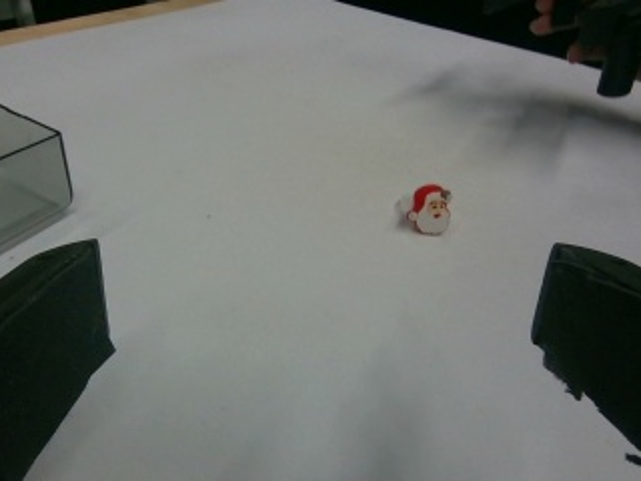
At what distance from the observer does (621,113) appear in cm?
43.0

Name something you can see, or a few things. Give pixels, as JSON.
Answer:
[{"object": "ring", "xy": [429, 209]}]

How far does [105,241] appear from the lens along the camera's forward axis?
19.4 centimetres

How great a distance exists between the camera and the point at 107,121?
0.28 metres

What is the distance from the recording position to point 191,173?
24.7 cm

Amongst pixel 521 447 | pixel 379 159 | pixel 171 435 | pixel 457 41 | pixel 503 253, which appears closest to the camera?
pixel 171 435

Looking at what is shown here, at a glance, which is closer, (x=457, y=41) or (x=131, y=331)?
(x=131, y=331)

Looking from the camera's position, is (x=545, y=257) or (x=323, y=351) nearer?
(x=323, y=351)

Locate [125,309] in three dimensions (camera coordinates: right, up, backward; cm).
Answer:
(-7.8, -2.8, -16.7)

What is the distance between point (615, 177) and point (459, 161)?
11.4 cm

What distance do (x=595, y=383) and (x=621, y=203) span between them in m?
0.28

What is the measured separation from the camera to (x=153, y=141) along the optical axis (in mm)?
267

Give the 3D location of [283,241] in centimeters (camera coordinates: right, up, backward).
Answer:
(-1.9, 0.0, -21.5)

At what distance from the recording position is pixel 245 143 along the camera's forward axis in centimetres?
28.2

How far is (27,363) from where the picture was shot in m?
0.06

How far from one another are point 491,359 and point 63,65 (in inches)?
14.62

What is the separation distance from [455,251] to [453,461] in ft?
0.37

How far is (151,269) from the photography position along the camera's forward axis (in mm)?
186
